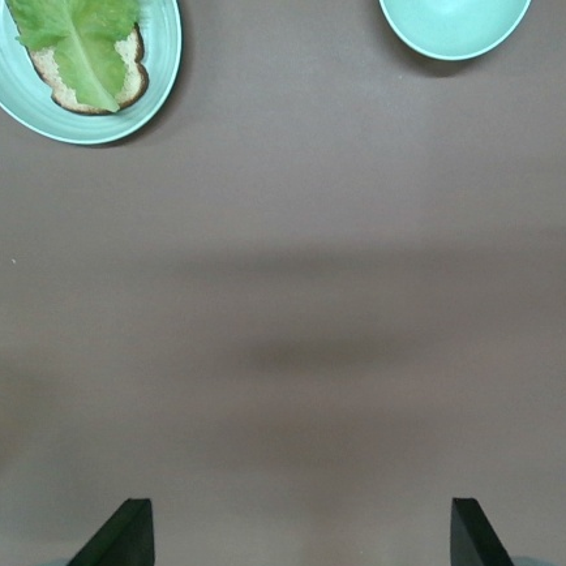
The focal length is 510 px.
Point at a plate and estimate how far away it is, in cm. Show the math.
Location: (445, 29)
Opposite edges: (394, 29), (514, 29)
Size in the image = 514 - 394 = 120 px
Actual size: about 10.2 cm
Distance from the camera = focal length * actual size / size in the image = 510 * 10.2 / 120 = 43.4 cm
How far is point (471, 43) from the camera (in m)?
0.45
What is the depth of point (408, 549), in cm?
65.6
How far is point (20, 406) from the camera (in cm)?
59.0
